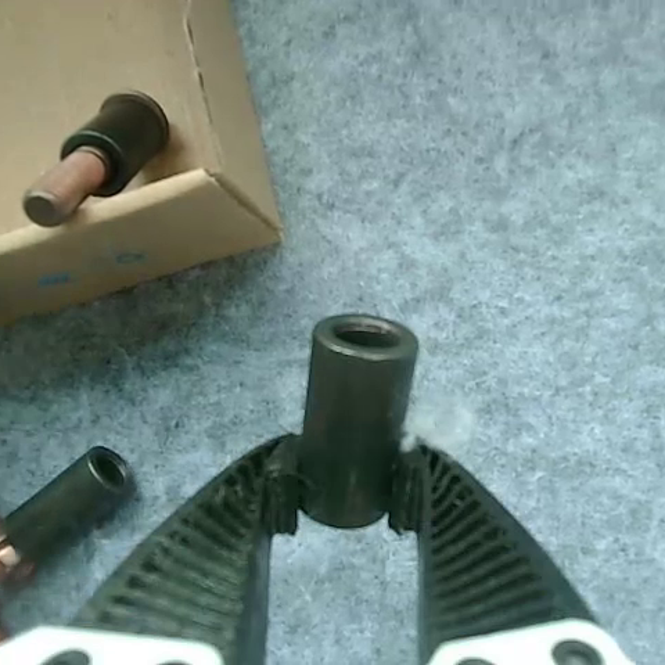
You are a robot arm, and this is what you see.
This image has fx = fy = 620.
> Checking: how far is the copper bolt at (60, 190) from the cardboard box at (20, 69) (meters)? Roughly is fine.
0.11 m.
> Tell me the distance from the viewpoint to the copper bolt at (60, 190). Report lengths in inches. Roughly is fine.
6 in.
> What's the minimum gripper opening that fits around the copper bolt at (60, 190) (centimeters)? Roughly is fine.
1 cm.
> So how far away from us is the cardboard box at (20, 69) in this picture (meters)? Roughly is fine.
0.22 m.
